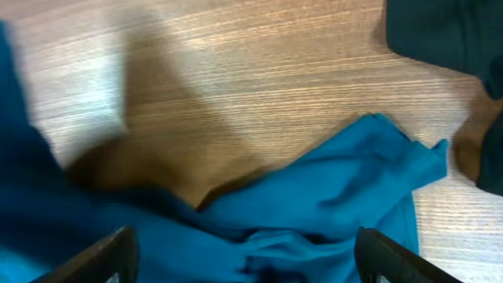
Laterally, the black garment at [458, 23] lies away from the gripper tips by 0.16 meters right.
To bring the tool in line with the blue fabric at [267, 242], nudge it right.
Judging by the wrist camera, the tool tip reaches alignment with the black garment at [458, 23] by moving up.
For the fingertips to be even with the black garment at [458, 23], the arm must advance 0.17 meters.
